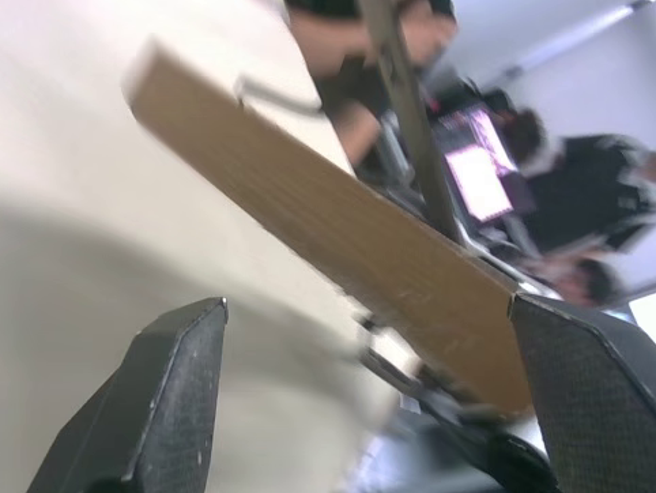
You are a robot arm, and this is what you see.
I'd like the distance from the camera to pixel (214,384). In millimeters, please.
91 mm
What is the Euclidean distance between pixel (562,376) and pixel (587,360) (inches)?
0.3 in
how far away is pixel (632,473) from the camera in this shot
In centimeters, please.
6.5 cm
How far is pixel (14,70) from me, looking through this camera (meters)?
0.208 m
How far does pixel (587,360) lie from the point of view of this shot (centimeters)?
7.6 cm
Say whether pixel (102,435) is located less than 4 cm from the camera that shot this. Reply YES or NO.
NO
